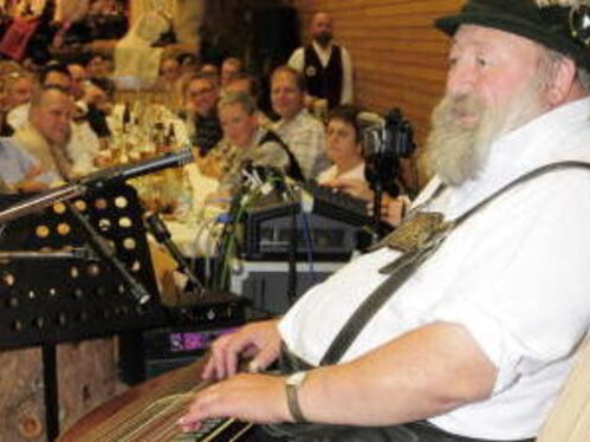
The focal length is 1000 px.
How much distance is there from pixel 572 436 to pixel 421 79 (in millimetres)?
6886

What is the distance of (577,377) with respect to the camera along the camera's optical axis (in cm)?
162

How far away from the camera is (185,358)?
3.16m

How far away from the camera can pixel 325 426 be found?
189 centimetres

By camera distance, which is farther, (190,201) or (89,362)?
(190,201)

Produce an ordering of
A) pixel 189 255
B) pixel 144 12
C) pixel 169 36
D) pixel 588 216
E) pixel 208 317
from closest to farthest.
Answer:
pixel 588 216 < pixel 208 317 < pixel 189 255 < pixel 144 12 < pixel 169 36

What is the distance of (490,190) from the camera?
1.83 meters

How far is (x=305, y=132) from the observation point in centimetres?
620

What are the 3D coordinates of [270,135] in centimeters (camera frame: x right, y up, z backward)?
(-14, 47, -549)

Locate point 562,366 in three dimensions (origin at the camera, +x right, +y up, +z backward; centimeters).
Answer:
(48, -26, -180)

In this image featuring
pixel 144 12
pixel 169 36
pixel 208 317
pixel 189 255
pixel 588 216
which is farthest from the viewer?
pixel 169 36

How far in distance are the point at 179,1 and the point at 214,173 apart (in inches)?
319

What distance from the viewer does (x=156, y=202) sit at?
458 centimetres

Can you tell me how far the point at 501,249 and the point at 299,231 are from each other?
1996 millimetres

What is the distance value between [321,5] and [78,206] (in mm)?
10583

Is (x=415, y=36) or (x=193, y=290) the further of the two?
(x=415, y=36)

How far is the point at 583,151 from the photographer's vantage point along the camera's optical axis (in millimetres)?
1744

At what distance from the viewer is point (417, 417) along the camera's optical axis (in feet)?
5.55

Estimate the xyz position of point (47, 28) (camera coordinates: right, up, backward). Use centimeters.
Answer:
(-263, 205, -1059)

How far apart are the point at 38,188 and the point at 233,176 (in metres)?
0.98

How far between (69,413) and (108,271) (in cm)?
87

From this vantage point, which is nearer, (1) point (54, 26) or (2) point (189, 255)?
(2) point (189, 255)

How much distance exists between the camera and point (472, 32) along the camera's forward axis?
1.86 metres
